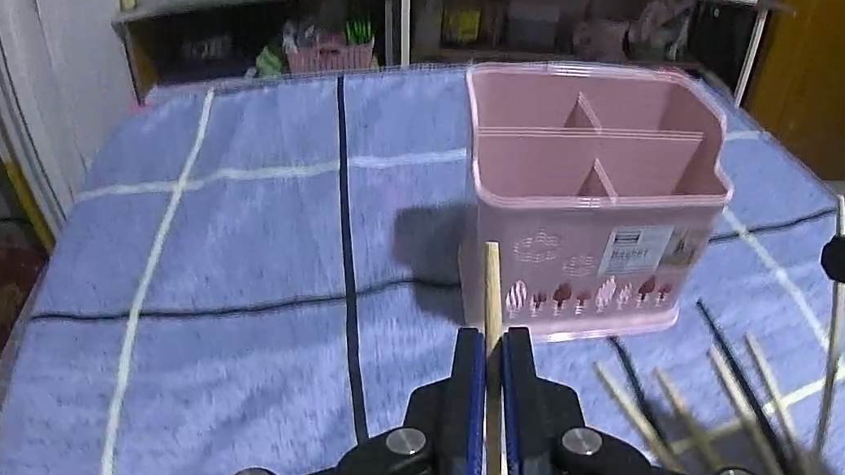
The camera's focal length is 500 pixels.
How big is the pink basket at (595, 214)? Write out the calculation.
True size ≈ 17.4 cm
Opposite edges: (596, 335), (600, 65)
Size in pixels = √((600 - 596)² + (335 - 65)²) = 270 px
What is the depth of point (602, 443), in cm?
7.8
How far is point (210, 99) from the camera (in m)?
0.493
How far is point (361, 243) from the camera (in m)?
0.358
